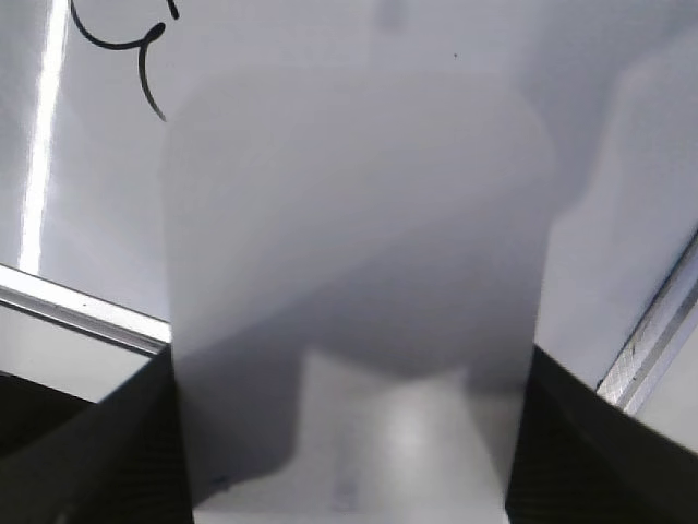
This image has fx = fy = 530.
Along the viewing direction, how far away is the spot at pixel [274, 345]? (Unit: millimeters) Tell me briefly.
Answer:
The camera is 92 mm from the spot at pixel [274, 345].
Where in the image can you see a frame rail? Write NOT_FOUND for anything that's not in the picture.
Answer:
[76, 306]
Can you tell me whether the spot at pixel [572, 472] or the spot at pixel [577, 245] is closer to the camera? Tell me briefly.
Answer:
The nearer one is the spot at pixel [572, 472].
